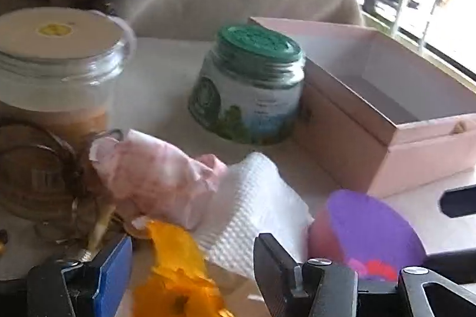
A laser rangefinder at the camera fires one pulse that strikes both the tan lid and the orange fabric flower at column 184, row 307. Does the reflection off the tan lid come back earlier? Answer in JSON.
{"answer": "no"}

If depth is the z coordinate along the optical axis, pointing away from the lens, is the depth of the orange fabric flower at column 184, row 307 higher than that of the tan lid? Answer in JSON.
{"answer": "no"}

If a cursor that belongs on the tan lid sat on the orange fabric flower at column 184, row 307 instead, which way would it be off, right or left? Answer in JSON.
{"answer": "right"}

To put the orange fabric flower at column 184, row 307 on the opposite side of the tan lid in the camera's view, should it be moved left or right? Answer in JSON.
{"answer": "left"}

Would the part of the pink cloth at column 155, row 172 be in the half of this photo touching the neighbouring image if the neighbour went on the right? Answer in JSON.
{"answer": "no"}

